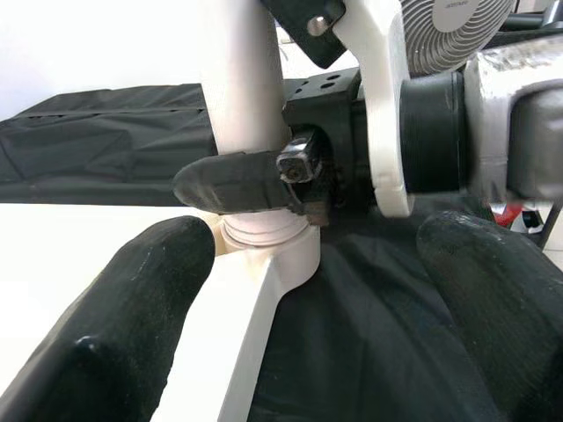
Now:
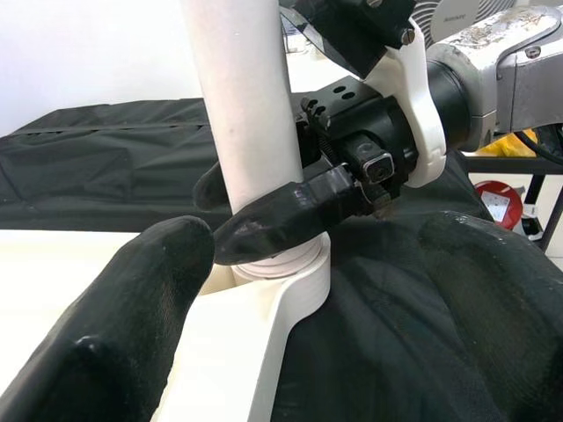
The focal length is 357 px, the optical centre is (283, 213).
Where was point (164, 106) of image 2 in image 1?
[164, 92]
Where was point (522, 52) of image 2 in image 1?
moved
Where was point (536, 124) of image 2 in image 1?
moved
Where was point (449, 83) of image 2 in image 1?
moved
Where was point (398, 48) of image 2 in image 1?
moved
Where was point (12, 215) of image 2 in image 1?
[14, 194]
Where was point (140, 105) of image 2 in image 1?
[141, 91]
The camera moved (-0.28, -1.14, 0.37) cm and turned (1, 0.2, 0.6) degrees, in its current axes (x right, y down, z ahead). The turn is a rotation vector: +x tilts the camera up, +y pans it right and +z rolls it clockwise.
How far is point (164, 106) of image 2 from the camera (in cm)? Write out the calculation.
Same point in image 1: (164, 92)
Lens distortion: small
Without the rotation = (164, 92) rotated by (-1, -0.2, -0.6) degrees = (162, 100)
Disparity in y = 100 − 106 = -6 px, too small to triangulate
Depth ≈ 53.4 cm
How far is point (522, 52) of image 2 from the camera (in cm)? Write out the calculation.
Same point in image 1: it moved, so can't triangulate
Depth ≈ 15.4 cm
